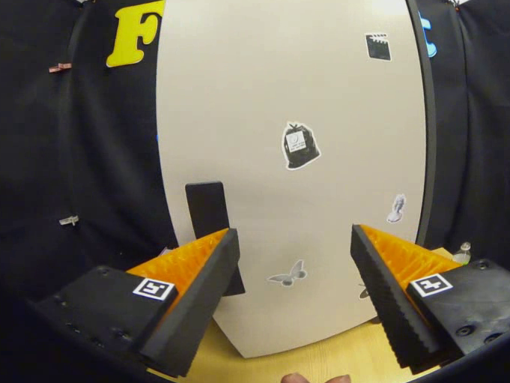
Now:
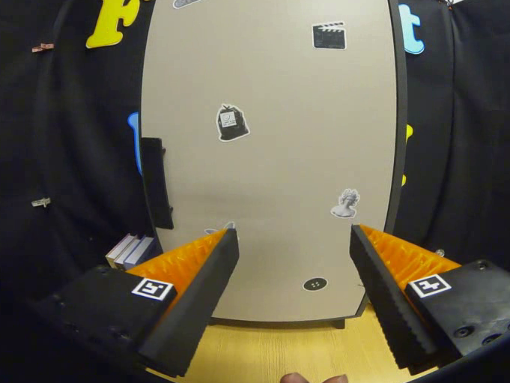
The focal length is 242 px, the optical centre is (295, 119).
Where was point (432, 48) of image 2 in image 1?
[444, 49]
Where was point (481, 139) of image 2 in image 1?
[496, 135]
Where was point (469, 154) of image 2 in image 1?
[486, 150]
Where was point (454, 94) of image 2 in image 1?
[467, 93]
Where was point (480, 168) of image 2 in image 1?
[497, 163]
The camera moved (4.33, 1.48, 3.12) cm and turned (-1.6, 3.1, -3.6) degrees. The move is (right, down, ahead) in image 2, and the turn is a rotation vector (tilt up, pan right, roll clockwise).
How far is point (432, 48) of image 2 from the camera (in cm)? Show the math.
Match in image 1: (444, 49)
Lens distortion: too large to triangulate
Estimated depth: about 94.9 cm
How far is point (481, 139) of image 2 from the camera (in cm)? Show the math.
Match in image 1: (496, 135)
Lens distortion: too large to triangulate
Estimated depth: about 83.2 cm
